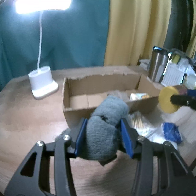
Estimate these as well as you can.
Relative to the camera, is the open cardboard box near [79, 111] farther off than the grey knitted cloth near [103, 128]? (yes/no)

yes

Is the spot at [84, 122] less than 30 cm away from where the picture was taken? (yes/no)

yes

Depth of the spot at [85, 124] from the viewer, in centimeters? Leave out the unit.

10.4

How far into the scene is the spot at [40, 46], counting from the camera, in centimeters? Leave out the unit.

23.5

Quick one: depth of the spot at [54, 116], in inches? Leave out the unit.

8.9

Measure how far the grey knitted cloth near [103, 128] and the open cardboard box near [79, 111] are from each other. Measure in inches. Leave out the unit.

3.2

